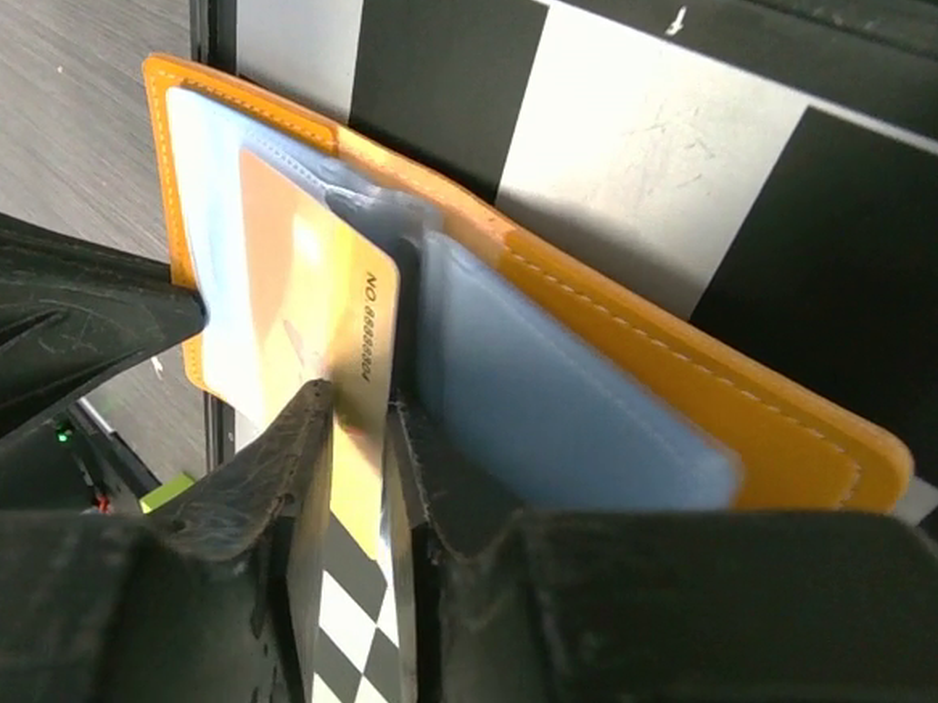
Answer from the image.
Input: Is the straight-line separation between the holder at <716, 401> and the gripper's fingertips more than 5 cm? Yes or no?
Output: Yes
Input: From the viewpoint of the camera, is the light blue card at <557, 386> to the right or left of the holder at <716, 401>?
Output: left
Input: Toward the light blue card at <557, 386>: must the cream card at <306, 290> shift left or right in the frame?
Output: right
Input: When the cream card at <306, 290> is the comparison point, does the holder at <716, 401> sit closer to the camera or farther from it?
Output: closer
